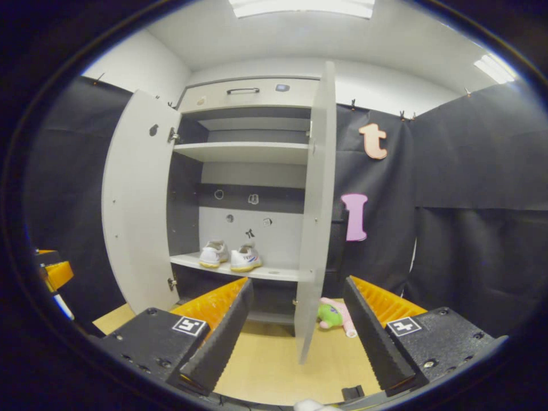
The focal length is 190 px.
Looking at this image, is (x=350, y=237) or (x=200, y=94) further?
(x=350, y=237)

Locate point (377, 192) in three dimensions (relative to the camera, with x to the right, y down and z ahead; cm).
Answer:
(60.2, -9.4, 95.4)

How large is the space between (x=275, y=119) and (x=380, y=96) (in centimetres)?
101.5

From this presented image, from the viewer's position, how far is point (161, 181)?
0.52 m

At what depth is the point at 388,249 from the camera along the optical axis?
94.4 cm

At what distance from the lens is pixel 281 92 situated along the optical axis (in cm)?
49.6

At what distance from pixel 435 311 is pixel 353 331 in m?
0.79

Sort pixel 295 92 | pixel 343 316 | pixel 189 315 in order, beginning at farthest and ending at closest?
pixel 343 316 > pixel 295 92 > pixel 189 315

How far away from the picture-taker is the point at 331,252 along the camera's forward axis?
3.231ft

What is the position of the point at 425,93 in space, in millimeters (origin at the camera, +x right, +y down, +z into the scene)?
(1310, -1197, 911)

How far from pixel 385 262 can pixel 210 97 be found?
132.5 cm

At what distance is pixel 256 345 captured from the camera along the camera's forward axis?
0.48m

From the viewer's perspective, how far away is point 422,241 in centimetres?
84.7

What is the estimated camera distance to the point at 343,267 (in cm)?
98.4

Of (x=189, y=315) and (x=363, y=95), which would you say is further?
(x=363, y=95)

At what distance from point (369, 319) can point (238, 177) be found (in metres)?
0.79

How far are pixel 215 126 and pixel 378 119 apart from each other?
1.02 meters

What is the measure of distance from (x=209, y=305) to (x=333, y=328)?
2.680ft

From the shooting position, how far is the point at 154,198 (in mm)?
495

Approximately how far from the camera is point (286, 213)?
30.66 inches

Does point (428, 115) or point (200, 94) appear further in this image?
point (428, 115)

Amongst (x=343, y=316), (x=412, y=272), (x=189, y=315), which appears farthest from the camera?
(x=412, y=272)

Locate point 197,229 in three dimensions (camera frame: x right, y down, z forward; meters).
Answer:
(-0.364, 0.122, 0.804)
